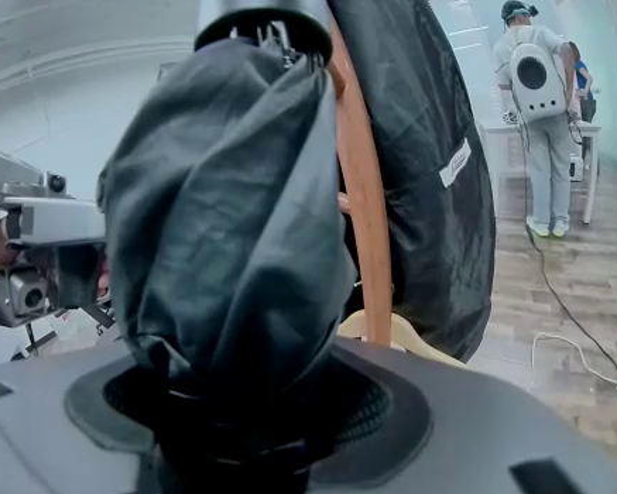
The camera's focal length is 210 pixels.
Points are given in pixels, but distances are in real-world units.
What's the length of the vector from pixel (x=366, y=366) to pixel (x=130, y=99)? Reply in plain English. Straight line: 381.7 cm.
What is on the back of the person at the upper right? It is a white backpack with a round black panel.
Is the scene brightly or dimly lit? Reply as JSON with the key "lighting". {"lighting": "bright"}
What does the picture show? A wide-angle indoor view shows dark fabric bunched up close to the camera, a large black fabric item beside it, robotic-looking equipment on the left, and people standing in the background.
